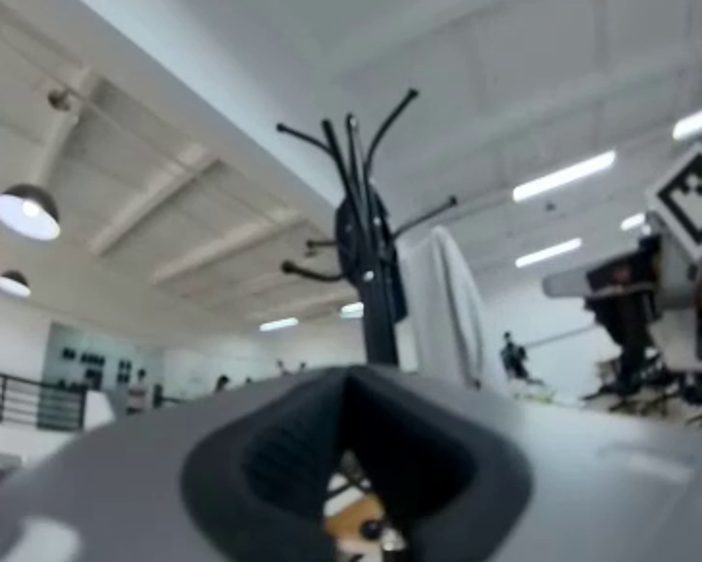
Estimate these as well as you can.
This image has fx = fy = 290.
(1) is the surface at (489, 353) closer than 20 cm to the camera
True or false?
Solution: false
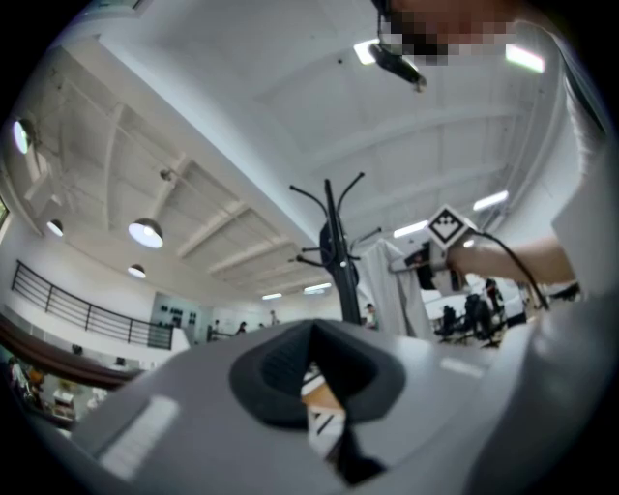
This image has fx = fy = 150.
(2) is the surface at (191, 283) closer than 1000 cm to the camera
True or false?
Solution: true
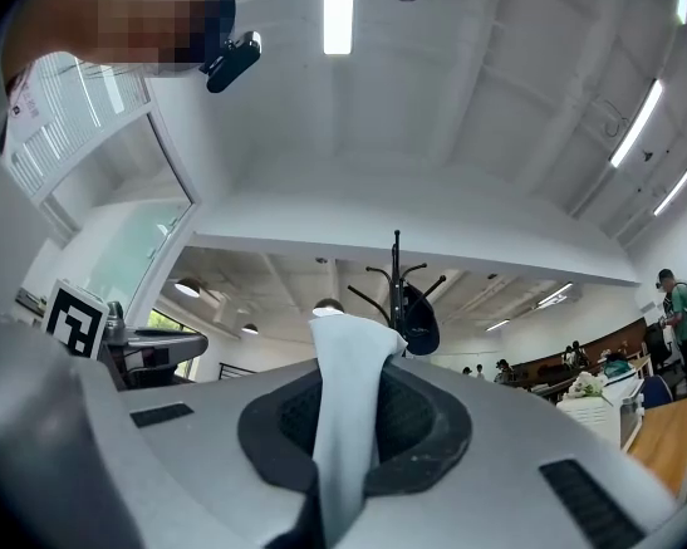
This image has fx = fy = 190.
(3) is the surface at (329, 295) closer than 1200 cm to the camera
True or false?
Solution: true
